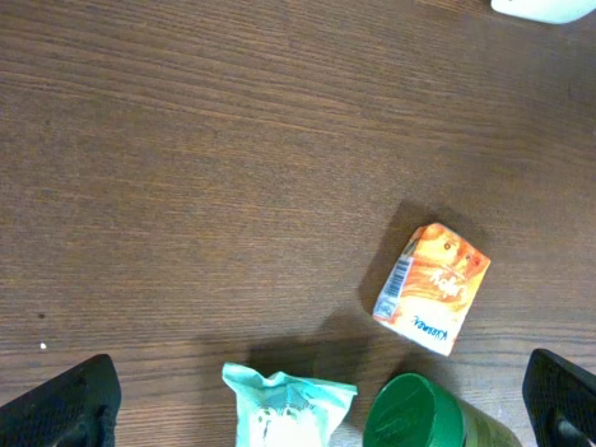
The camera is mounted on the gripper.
- need to line the fingers up with the packet seen at (x=438, y=273), which way, left or right?
- right
- Where is the green lid seen at (x=415, y=425) vertically relative to where my hand is pointing, in the wrist camera image?
- down: 136 mm
- Tool tip moves 200 mm along its heading. Still short of the green lid seen at (x=415, y=425) afterwards? True or false?
- false
